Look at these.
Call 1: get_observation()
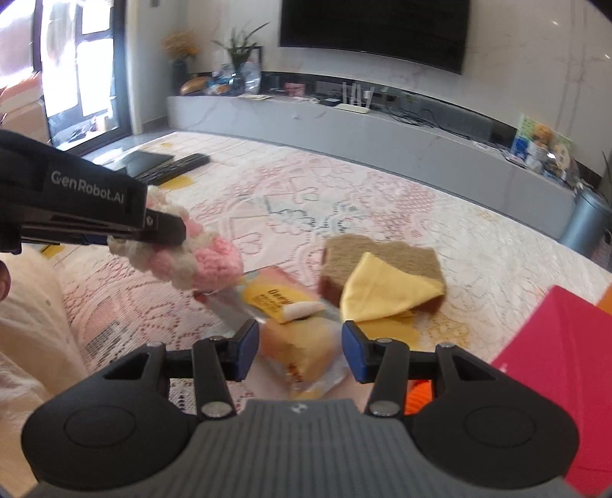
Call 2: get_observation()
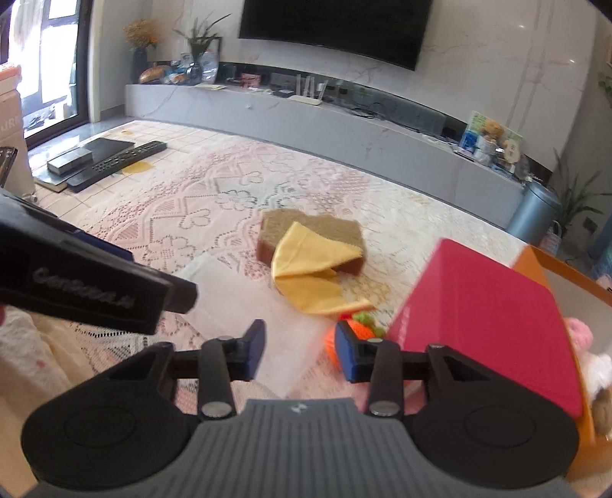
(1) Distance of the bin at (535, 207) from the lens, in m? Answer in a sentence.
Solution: I'd say 1.189 m.
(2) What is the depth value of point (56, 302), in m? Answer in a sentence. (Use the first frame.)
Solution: The camera is 0.176 m from point (56, 302).
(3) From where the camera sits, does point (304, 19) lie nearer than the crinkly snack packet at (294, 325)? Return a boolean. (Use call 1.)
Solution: False
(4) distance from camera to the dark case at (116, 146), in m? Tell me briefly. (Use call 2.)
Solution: 0.480 m from the camera.
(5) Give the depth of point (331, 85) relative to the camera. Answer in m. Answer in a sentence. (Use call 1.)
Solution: It's about 1.719 m away.
